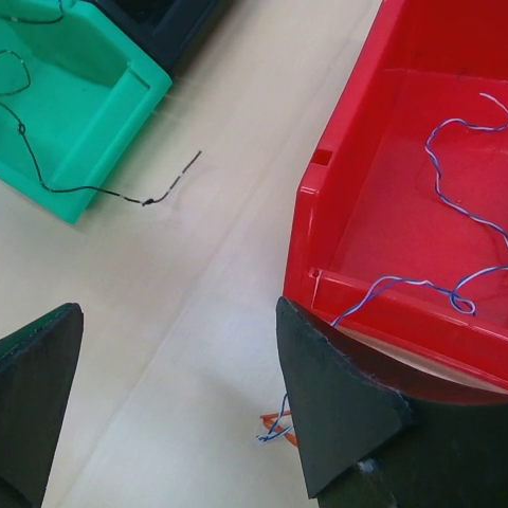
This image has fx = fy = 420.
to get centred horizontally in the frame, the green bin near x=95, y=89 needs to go right.
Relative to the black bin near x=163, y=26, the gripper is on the right.
